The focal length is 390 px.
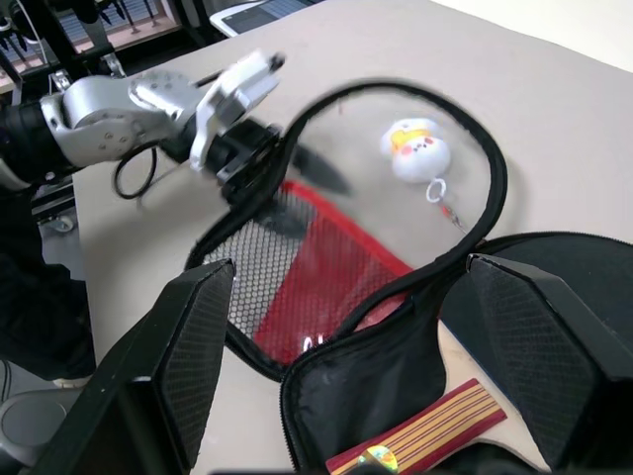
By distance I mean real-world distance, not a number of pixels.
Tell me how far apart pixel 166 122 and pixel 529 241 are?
30.6 cm

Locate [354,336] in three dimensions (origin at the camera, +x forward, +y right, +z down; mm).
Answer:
(259, 29, 66)

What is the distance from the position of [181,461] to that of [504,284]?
0.245 ft

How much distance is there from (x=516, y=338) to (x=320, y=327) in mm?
200

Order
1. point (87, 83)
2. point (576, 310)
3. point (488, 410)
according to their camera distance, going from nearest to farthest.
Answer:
point (576, 310)
point (488, 410)
point (87, 83)

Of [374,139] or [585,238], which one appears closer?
[585,238]

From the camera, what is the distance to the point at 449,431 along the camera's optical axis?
215mm

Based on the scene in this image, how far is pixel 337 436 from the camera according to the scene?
0.226 meters

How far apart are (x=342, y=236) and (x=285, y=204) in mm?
61

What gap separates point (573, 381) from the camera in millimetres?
64

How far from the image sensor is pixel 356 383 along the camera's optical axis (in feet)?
0.794

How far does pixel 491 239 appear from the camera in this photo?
11.81 inches

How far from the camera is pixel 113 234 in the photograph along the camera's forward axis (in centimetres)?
36.7

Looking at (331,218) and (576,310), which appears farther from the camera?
(331,218)

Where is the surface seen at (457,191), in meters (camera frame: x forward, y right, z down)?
(0.348, 0.130, -0.041)

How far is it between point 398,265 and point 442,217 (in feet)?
0.237

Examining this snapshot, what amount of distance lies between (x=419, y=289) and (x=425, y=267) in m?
0.017

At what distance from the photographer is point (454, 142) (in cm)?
39.1

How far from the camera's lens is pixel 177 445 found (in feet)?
0.216

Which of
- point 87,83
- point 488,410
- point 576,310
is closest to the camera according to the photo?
point 576,310

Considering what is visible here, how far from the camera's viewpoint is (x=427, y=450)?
21.2 cm

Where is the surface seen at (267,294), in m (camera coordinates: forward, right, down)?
(0.297, -0.033, 0.043)

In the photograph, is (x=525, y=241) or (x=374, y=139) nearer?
(x=525, y=241)
